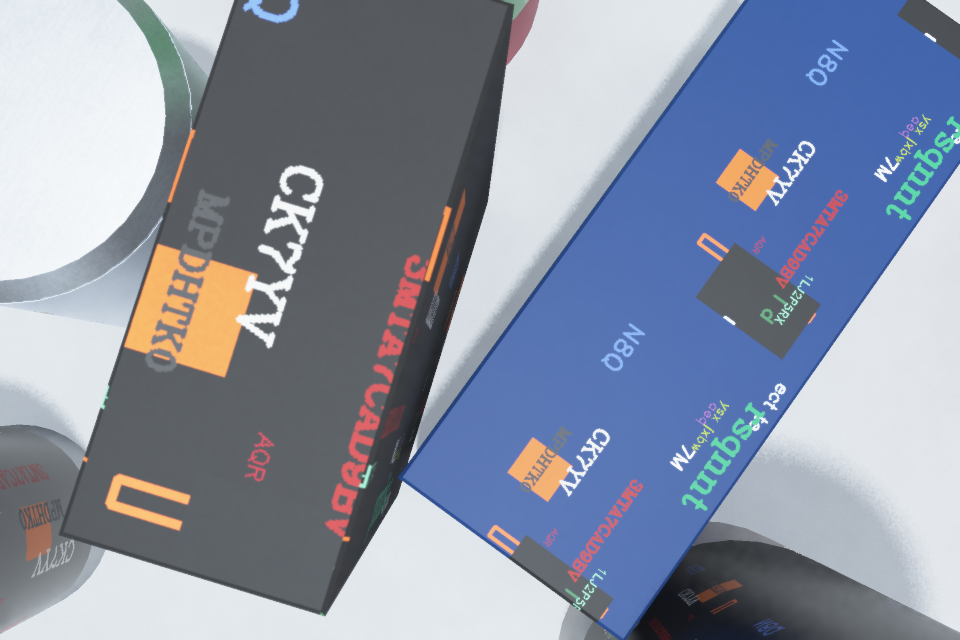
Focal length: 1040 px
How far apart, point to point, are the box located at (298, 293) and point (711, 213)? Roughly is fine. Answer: ~4 inches
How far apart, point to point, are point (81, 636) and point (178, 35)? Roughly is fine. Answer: ~7 inches
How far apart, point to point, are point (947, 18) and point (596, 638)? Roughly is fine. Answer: ~7 inches
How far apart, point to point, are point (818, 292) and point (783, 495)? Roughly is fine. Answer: ~4 inches
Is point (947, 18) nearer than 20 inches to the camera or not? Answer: yes
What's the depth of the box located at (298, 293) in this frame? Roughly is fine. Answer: ~6 inches
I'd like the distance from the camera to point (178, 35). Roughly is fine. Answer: ~13 inches
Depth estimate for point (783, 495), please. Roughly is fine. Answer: ~12 inches
